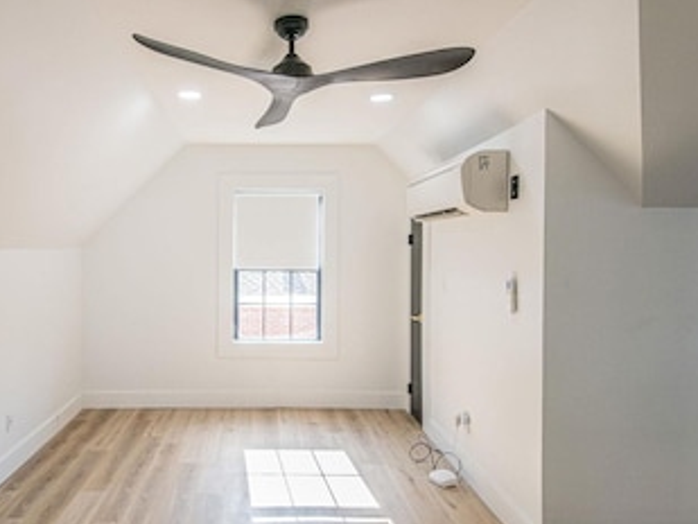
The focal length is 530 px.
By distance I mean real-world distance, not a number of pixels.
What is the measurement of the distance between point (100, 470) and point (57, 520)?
0.67 metres

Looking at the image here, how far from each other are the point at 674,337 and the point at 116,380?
4.16 metres

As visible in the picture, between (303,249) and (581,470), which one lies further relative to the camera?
(303,249)

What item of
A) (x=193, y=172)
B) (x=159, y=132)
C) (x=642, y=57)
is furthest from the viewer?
(x=193, y=172)

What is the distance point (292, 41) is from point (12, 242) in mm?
2249

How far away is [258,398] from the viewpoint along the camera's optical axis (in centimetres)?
489

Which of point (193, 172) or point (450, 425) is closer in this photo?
point (450, 425)

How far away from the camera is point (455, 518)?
309 cm

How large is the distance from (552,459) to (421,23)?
6.95 ft

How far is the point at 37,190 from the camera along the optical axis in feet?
9.37

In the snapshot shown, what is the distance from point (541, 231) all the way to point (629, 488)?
4.14ft

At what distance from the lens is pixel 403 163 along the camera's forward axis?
480cm

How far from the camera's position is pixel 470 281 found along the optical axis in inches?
141

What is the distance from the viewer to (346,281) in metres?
5.04

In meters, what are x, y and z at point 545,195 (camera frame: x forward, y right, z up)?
(2.74, 0.87, 0.31)

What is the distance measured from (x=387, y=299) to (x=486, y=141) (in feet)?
6.98

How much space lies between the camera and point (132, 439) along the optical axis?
12.7 feet

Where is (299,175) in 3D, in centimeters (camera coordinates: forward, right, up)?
(495, -53, 81)

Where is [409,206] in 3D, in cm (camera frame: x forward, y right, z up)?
(446, 42, 44)

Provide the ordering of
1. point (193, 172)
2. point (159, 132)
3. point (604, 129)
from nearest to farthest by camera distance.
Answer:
point (604, 129) < point (159, 132) < point (193, 172)

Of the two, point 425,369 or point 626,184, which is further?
point 425,369

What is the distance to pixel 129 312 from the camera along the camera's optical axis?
4.67 m

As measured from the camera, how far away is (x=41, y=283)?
3654 mm
